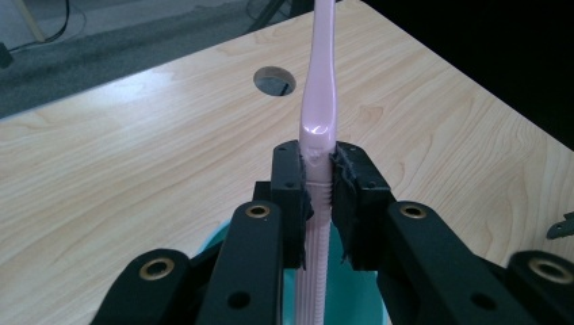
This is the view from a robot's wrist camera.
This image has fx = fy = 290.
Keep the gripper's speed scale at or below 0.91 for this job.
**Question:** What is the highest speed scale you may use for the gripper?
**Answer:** 0.91

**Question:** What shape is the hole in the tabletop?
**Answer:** Round

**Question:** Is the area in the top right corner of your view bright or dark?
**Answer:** Very dark, almost black

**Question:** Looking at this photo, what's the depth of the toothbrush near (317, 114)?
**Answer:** 9.4 cm.

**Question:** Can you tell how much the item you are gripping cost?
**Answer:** No, I can't tell its price from the photo.

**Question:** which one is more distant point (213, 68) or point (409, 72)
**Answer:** Point (409, 72).

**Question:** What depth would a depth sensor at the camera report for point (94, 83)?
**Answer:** 106.7 cm.

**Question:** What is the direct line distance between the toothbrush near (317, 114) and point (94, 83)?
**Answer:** 123.9 cm.

